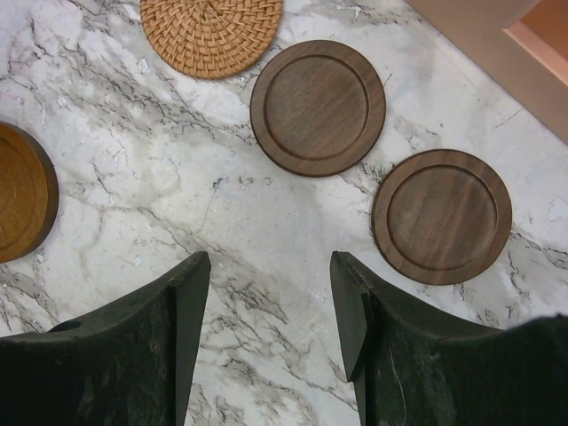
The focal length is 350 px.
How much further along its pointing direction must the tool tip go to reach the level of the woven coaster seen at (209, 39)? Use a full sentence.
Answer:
To be level with the woven coaster seen at (209, 39), the gripper must still advance 16.2 cm.
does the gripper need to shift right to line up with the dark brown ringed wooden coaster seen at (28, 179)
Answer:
no
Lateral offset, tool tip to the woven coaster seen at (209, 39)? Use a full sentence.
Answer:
The sideways correction needed to align the end effector with the woven coaster seen at (209, 39) is 4.2 cm to the left.
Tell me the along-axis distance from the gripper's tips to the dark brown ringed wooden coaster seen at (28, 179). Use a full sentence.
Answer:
Along the gripper's pointing direction, the dark brown ringed wooden coaster seen at (28, 179) lies ahead of the fingertips by 10.3 cm.
